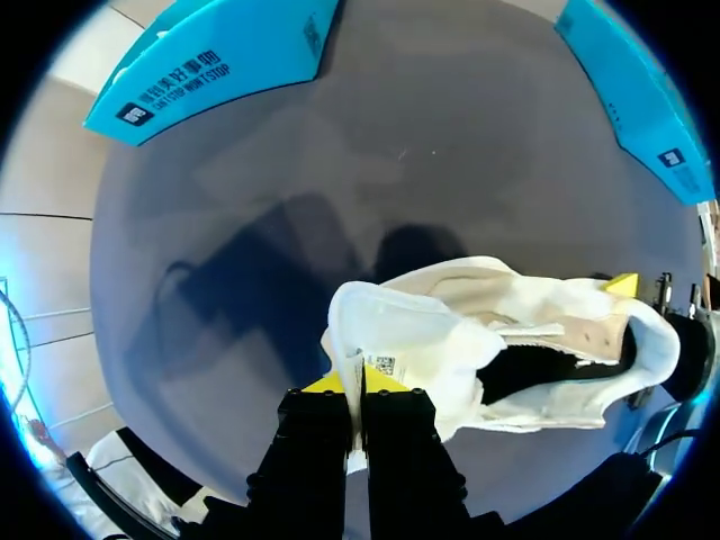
[INFO] estimated depth of the spot at pixel (466, 357): 129 mm.
[INFO] direct distance the spot at pixel (466, 357)–the spot at pixel (541, 336): 64 mm.
[INFO] the spot at pixel (503, 201) → the spot at pixel (176, 271) length: 344 mm.
[INFO] the spot at pixel (489, 338) rearward offset from the spot at pixel (294, 412): 54 mm.
[INFO] far object the spot at pixel (502, 109) vs the spot at pixel (176, 271): The spot at pixel (176, 271).
